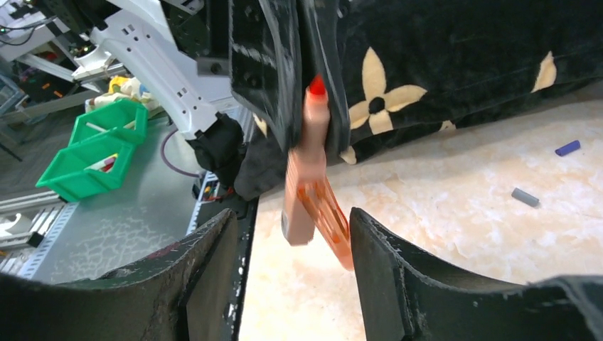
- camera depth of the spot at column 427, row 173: 50.2 cm
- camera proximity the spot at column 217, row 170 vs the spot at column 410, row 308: the spot at column 410, row 308
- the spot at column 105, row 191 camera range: 72.0 cm
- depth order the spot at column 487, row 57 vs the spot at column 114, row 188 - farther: the spot at column 114, row 188
